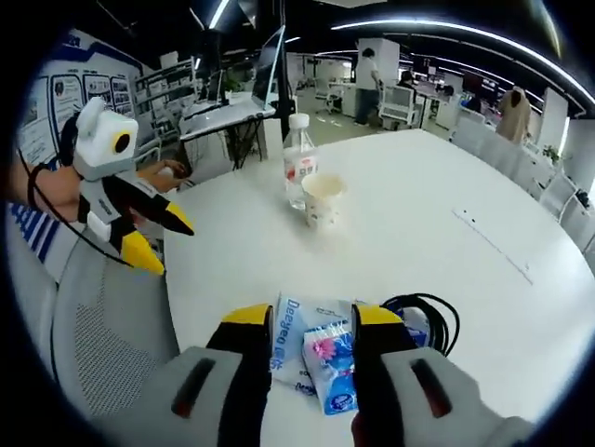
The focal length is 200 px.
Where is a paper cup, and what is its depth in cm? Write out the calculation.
Location: (323, 188)
Edges: (323, 173), (323, 226)
Apparent size = 226 − 173 = 53 px
Physical size ≈ 9.0 cm
Distance = focal length × physical size ÷ apparent size = 200 × 9.0 ÷ 53 = 34.0 cm
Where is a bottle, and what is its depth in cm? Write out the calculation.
Location: (300, 162)
Edges: (284, 162), (316, 162)
Apparent size = 316 − 284 = 32 px
Physical size ≈ 5.4 cm
Distance = focal length × physical size ÷ apparent size = 200 × 5.4 ÷ 32 = 33.8 cm
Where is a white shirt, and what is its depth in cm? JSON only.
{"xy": [366, 65], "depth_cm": 267.1}
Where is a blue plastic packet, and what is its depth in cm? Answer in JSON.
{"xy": [329, 342], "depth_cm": 18.4}
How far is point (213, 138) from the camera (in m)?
1.47
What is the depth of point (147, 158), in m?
1.35
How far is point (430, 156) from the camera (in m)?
0.59
